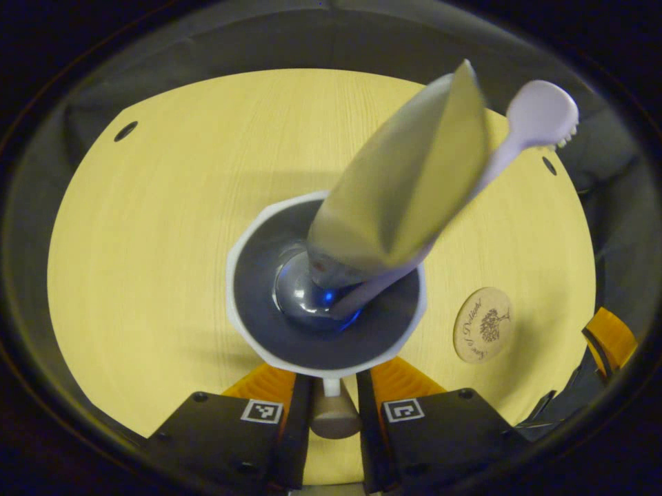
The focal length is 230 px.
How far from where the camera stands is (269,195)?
233mm

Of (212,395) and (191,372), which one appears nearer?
(212,395)

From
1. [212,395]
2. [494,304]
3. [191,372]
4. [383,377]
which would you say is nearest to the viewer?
[212,395]

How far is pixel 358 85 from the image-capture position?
0.303 m

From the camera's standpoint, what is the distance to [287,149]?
249mm

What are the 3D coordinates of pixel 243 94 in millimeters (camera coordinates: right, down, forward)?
(-157, -312, 271)

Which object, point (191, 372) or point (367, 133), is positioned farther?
point (367, 133)

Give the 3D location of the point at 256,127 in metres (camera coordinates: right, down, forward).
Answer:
(-0.107, -0.194, 0.253)

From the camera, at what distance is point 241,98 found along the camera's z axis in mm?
268

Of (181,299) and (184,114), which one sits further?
(184,114)

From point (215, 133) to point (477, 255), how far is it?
418 mm

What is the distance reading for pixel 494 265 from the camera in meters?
0.247

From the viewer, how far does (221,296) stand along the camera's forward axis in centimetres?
20.2

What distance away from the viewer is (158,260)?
19.9 centimetres

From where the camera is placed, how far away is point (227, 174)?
23.3cm

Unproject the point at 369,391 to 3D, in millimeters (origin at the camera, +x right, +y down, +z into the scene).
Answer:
(17, 73, 77)

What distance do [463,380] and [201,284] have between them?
36.0cm

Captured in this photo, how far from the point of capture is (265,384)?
0.271ft

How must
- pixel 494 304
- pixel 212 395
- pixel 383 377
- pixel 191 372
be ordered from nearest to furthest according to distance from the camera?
pixel 212 395, pixel 383 377, pixel 191 372, pixel 494 304

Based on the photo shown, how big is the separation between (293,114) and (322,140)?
0.259 ft

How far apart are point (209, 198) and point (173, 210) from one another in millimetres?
54

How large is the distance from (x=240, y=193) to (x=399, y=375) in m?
0.245

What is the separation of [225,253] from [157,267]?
0.313 ft
